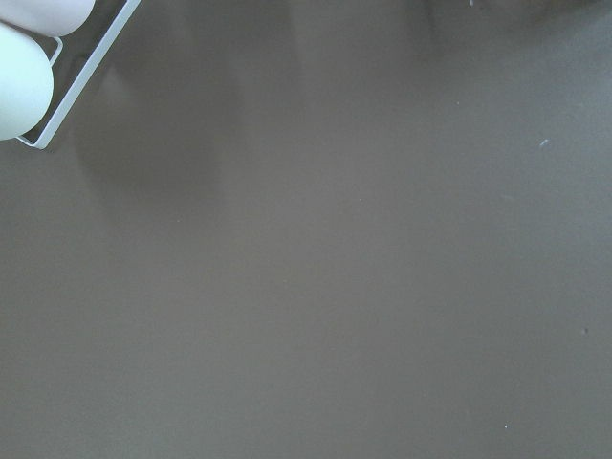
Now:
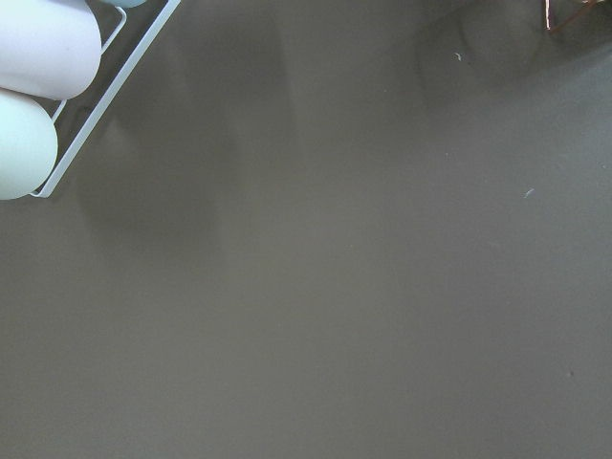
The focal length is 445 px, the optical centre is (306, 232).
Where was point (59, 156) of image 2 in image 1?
[55, 102]
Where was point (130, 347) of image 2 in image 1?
[131, 303]
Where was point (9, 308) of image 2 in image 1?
[5, 263]
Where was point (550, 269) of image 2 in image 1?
[564, 222]
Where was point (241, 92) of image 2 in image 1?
[244, 38]
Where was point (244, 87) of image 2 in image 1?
[247, 33]
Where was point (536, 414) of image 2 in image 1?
[550, 371]
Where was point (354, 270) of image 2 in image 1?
[362, 223]
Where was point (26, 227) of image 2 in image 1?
[22, 179]
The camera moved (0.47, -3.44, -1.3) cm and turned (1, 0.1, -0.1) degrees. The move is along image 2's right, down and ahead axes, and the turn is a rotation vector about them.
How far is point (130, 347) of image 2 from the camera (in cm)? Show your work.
Same point in image 1: (131, 303)
Lens distortion: small
Without the rotation = (131, 303) rotated by (-1, -0.1, 0.1) degrees = (129, 311)
Shift in y = 311 - 347 = -36 px
Pixels from centre = 311 - 232 = 79 px
Depth = (focal length * move down - pixels from centre * move ahead) / shift = (445 * (-3.44) - 79 * (-1.3)) / (-36) = (-1530.8 - (-102.7)) / (-36) = -1428.1 / (-36) = 39.7 cm
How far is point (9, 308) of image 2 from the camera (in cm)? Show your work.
Same point in image 1: (5, 263)
Lens distortion: small
Without the rotation = (5, 263) rotated by (-1, -0.1, 0.1) degrees = (3, 270)
Shift in y = 270 - 308 = -38 px
Pixels from centre = 270 - 232 = 38 px
Depth = (focal length * move down - pixels from centre * move ahead) / shift = (445 * (-3.44) - 38 * (-1.3)) / (-38) = (-1530.8 - (-49.4)) / (-38) = -1481.4 / (-38) = 39.0 cm
